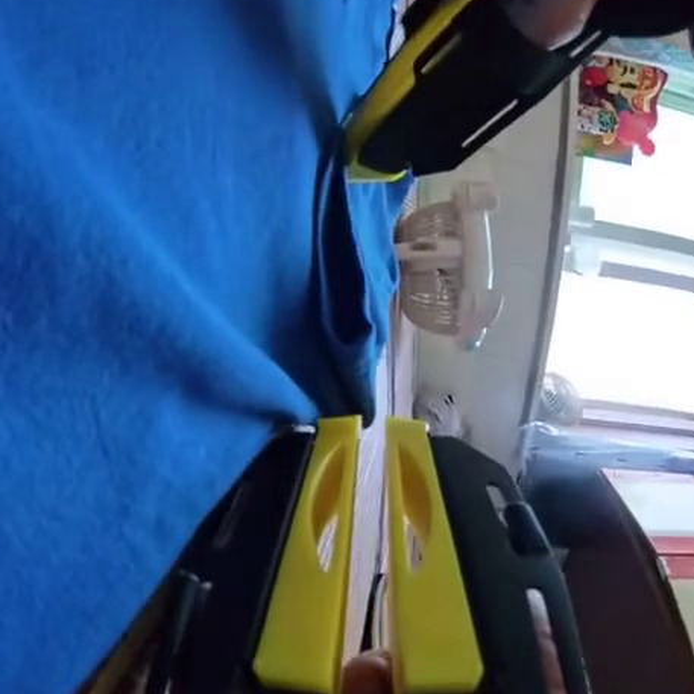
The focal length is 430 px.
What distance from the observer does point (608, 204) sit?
2035mm

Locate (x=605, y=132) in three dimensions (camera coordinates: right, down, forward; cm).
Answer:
(130.6, -117.9, 186.7)

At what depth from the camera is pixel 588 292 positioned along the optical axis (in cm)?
220.3

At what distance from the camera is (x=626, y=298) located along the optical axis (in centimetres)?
218.0

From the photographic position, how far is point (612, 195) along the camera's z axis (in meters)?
2.016

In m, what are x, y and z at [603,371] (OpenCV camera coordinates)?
(1.588, 0.098, 2.349)

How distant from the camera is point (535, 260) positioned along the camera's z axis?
1.970 m

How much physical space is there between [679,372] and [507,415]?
4.011 ft

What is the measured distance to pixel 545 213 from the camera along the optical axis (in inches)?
74.73

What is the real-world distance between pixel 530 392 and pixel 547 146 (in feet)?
4.147

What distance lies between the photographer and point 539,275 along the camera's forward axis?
6.518 feet

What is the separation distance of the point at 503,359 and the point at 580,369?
659 mm

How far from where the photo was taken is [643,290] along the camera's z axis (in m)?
2.142

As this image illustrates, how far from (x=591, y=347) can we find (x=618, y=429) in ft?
1.855

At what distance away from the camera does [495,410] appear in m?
2.236

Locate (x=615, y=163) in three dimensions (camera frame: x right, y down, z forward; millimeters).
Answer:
(1424, -1063, 1963)
